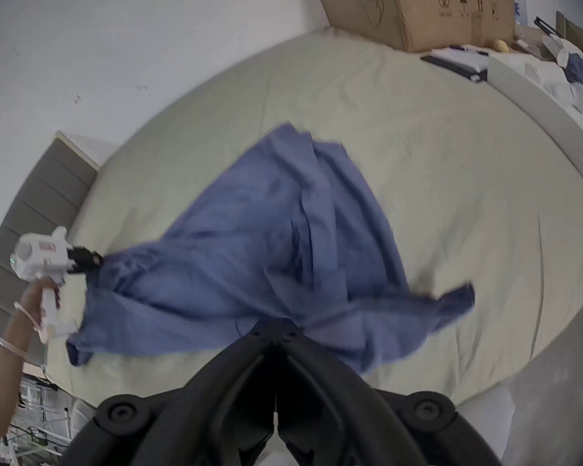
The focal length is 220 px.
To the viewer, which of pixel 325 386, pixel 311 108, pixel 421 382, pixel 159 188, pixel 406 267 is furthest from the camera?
pixel 159 188

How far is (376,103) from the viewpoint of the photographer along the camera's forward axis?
0.320 metres

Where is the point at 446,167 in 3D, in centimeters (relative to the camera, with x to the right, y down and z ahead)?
(19.5, -7.9, 22.7)

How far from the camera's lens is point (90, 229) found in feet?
1.789

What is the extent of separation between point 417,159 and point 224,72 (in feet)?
2.962

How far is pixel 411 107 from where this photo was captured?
0.292 meters

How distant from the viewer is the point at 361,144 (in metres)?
0.288

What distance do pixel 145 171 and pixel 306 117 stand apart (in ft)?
1.572

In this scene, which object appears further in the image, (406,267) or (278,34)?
(278,34)

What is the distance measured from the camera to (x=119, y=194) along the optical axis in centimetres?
54.9

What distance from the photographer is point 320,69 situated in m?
0.449

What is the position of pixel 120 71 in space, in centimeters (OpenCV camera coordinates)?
(-78.1, -76.1, 63.0)

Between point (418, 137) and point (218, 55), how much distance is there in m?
0.952

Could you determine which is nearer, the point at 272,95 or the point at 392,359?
the point at 392,359

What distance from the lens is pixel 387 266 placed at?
201 millimetres

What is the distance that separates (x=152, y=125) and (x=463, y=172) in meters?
1.082

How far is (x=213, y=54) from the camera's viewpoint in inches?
28.83

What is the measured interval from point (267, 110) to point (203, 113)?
0.277 m

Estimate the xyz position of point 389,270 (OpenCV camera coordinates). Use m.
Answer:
(0.094, 0.036, 0.199)

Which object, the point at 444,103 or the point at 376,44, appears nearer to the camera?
the point at 444,103

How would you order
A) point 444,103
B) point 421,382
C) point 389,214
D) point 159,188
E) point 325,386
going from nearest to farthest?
point 325,386 → point 421,382 → point 389,214 → point 444,103 → point 159,188

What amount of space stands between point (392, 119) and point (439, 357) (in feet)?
1.036

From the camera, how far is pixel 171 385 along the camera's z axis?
0.213 metres
